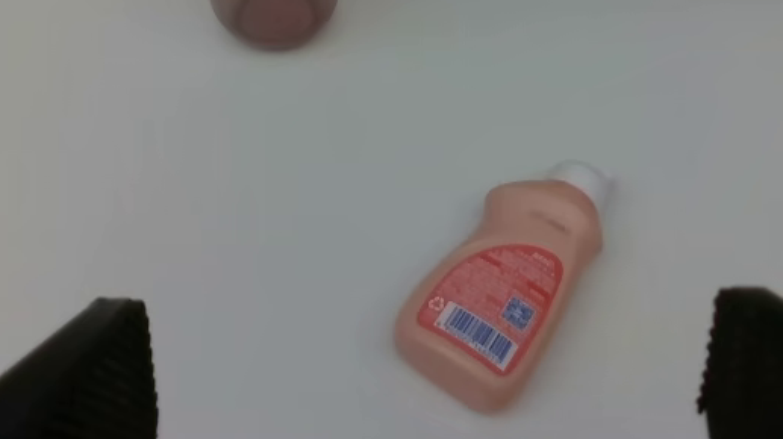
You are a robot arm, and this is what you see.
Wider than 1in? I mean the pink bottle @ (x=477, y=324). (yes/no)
yes
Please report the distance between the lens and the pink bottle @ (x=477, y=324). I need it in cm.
35.5cm
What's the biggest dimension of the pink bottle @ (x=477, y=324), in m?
0.115m
